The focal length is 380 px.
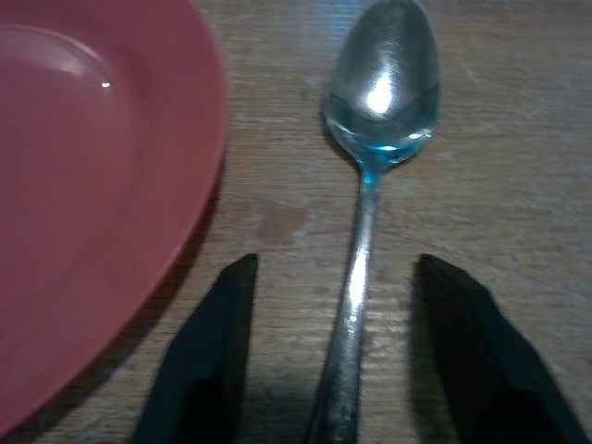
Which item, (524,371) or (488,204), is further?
(488,204)

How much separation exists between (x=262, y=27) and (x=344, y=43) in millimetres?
31

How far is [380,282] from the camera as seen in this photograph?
9.8 cm

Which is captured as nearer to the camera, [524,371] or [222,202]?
[524,371]

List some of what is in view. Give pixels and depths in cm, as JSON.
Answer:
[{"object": "shiny metal spoon", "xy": [370, 185], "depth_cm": 10.4}]

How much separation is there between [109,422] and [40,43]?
0.120 metres

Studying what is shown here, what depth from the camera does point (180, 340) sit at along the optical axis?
0.065 metres

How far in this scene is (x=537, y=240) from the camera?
4.03 inches

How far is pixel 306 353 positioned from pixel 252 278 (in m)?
0.022

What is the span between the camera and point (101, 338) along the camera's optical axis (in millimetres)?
71

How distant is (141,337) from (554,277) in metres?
0.106

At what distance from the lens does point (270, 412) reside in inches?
3.34

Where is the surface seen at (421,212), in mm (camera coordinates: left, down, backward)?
(-35, -2, -105)

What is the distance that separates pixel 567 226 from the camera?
0.105 m

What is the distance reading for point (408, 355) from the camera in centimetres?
9.0

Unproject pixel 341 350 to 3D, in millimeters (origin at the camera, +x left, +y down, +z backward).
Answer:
(-11, 30, -88)

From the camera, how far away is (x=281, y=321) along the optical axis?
92 millimetres

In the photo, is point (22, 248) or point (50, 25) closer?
point (22, 248)
